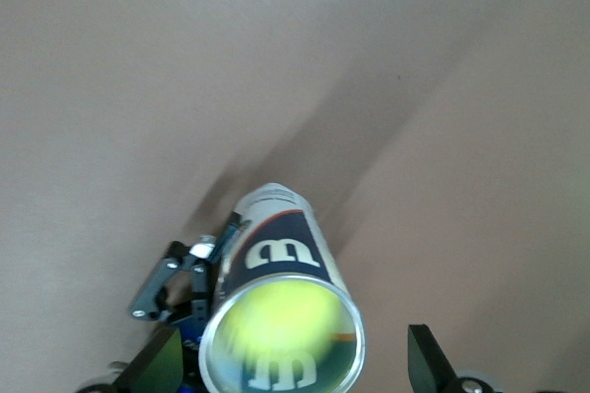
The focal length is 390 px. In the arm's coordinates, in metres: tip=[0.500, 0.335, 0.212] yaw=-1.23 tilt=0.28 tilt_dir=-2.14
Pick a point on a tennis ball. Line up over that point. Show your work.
Tennis ball: at (284, 317)
Going straight down, the gripper lands at: (289, 301)
Offset right in the image ≈ -0.003 m
Offset up in the image ≈ -0.009 m
Image right, in the arm's axes = (cos(yaw), sin(yaw)) = (cos(-1.23), sin(-1.23)) = (0.334, -0.942)
Image up, in the arm's axes = (-sin(yaw), cos(yaw)) = (0.942, 0.334)
Move = offset right * image right + offset up * image up = -0.003 * (0.334, -0.942) + (-0.009) * (0.942, 0.334) = (-0.009, 0.000) m
Goal = tip + move = (0.500, 0.335) + (-0.009, 0.000) = (0.491, 0.335) m
Distance to move = sqrt((-0.009)^2 + 0.000^2) = 0.009 m
Lined up before the move (within 0.02 m)? 0.009 < 0.02, so yes
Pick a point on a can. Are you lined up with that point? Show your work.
Can: at (266, 380)
Going straight down, the gripper lands at: (289, 301)
Offset right in the image ≈ -0.014 m
Offset up in the image ≈ -0.035 m
Image right, in the arm's axes = (cos(yaw), sin(yaw)) = (cos(-1.23), sin(-1.23)) = (0.334, -0.942)
Image up, in the arm's axes = (-sin(yaw), cos(yaw)) = (0.942, 0.334)
Move = offset right * image right + offset up * image up = -0.014 * (0.334, -0.942) + (-0.035) * (0.942, 0.334) = (-0.038, 0.001) m
Goal = tip + move = (0.500, 0.335) + (-0.038, 0.001) = (0.462, 0.336) m
Distance to move = sqrt((-0.038)^2 + 0.001^2) = 0.038 m
Lined up (within 0.02 m)? 0.038 >= 0.02, so no
